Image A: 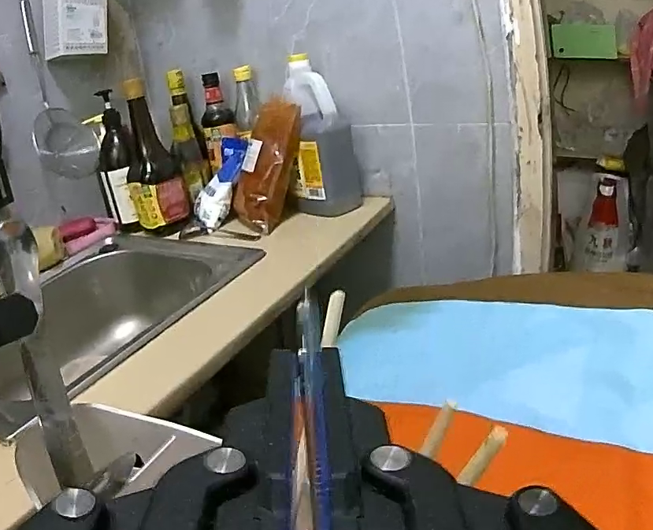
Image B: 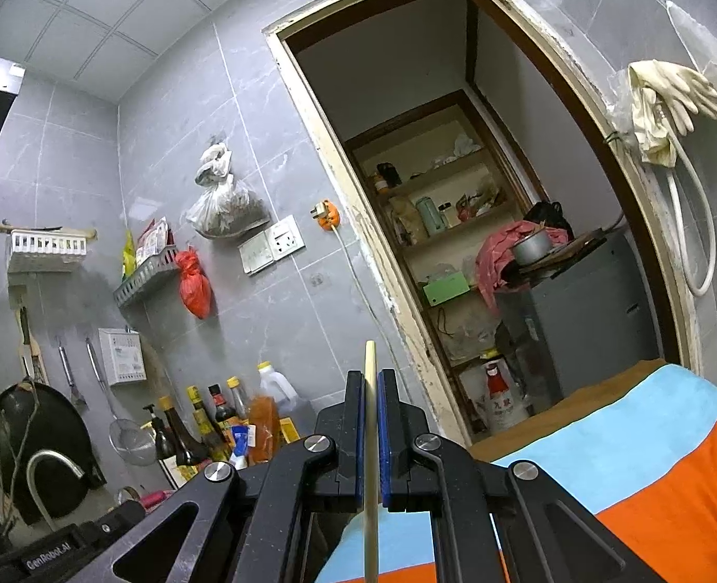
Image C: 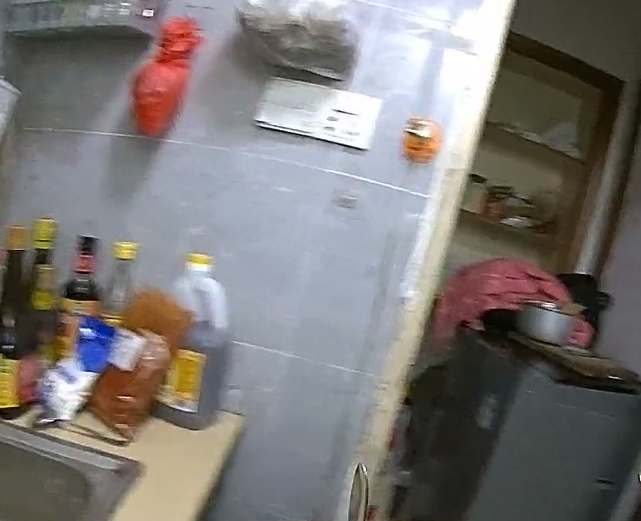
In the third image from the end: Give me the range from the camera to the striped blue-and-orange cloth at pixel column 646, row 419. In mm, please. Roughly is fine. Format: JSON {"result_mm": 280}
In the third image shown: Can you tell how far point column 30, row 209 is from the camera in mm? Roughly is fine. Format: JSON {"result_mm": 803}
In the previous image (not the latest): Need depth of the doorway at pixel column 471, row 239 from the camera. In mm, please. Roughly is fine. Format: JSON {"result_mm": 1926}
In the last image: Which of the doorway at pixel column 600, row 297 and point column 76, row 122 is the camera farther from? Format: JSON {"result": "doorway at pixel column 600, row 297"}
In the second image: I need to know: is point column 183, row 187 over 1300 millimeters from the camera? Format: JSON {"result": false}
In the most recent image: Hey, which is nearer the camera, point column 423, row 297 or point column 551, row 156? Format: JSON {"result": "point column 423, row 297"}
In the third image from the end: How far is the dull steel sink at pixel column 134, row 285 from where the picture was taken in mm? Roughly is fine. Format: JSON {"result_mm": 781}
